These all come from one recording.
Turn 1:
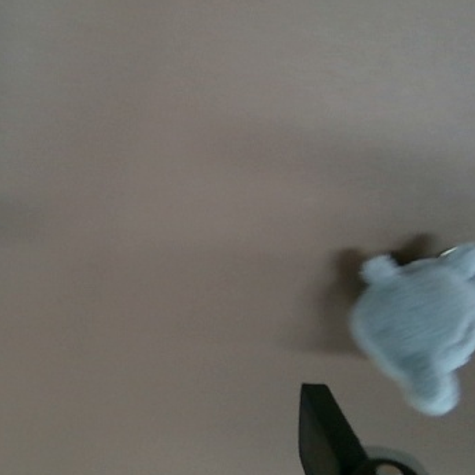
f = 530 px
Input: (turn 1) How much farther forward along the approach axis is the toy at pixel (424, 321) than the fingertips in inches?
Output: 7.7 inches
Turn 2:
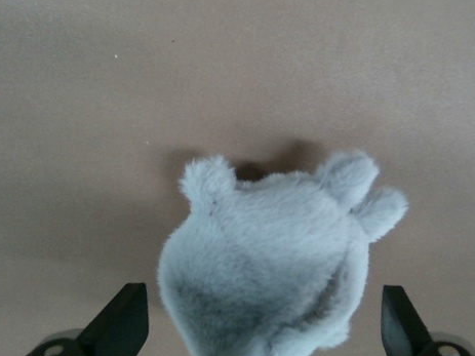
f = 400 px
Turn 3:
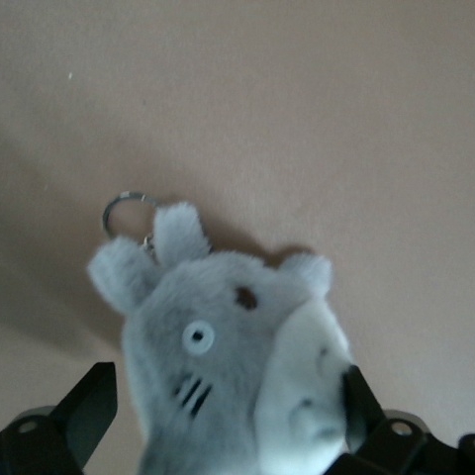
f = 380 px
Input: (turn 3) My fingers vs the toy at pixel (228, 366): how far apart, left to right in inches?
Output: Right 0.1 inches
